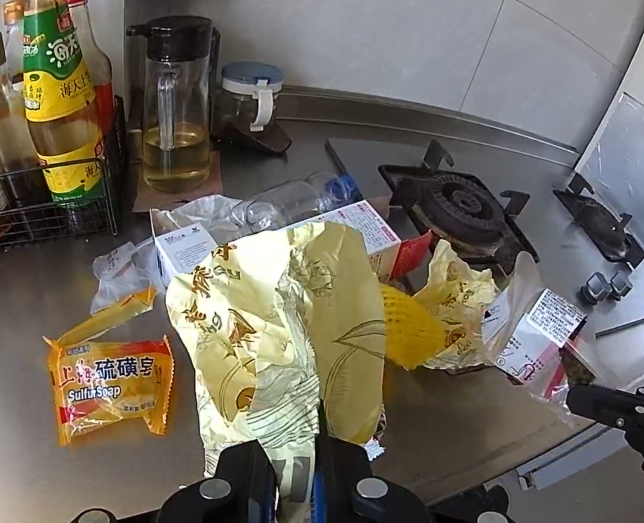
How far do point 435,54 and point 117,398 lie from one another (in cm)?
70.0

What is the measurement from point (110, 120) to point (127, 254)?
164 mm

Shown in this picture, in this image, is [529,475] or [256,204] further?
[529,475]

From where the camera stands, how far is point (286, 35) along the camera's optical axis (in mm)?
531

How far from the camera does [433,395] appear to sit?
1.027 feet

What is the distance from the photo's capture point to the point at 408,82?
649mm

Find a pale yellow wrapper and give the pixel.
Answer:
(287,324)

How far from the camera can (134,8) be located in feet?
1.21

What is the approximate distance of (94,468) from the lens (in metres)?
0.21

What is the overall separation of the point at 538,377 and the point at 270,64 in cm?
56.5

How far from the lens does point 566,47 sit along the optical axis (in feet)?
2.10

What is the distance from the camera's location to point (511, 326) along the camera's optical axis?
0.19m

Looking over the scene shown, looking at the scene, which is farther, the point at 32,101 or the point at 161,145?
the point at 161,145

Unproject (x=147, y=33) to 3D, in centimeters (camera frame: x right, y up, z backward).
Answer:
(-15.2, 21.5, -28.9)

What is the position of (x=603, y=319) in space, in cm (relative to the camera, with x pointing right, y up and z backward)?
(40.6, -6.6, -45.0)

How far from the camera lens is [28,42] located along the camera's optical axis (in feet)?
0.67

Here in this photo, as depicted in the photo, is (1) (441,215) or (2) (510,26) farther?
(2) (510,26)

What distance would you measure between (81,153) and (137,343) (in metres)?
0.18
